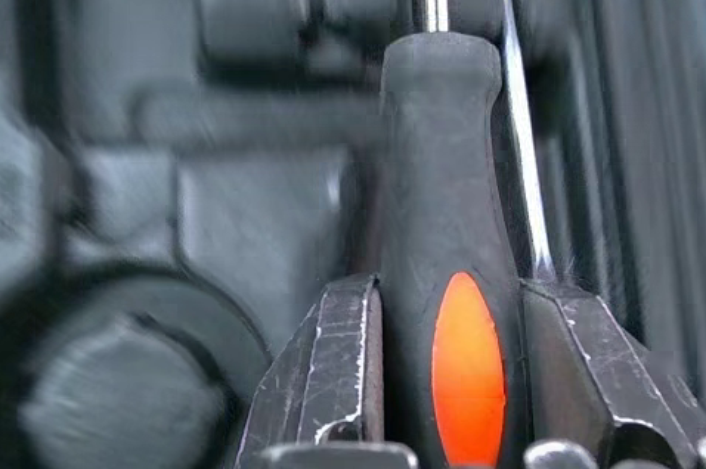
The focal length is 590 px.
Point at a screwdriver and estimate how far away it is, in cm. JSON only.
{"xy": [454, 391], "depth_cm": 7.9}
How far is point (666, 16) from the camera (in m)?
0.129
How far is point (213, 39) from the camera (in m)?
0.118
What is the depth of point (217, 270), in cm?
11.0
